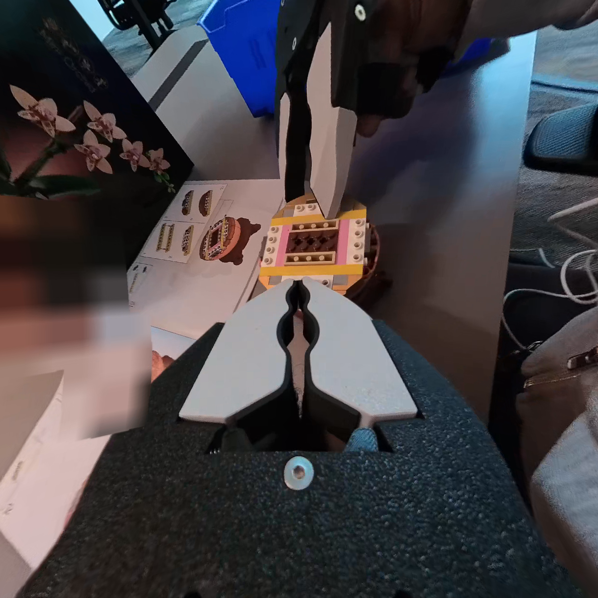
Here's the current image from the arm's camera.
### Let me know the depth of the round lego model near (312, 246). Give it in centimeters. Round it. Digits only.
16

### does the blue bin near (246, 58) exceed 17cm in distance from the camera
Yes.

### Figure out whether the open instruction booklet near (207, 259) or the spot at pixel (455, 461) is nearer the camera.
spot at pixel (455, 461)

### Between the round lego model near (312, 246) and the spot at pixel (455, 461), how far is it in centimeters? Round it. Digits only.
12

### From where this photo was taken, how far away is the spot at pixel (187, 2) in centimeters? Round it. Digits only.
284

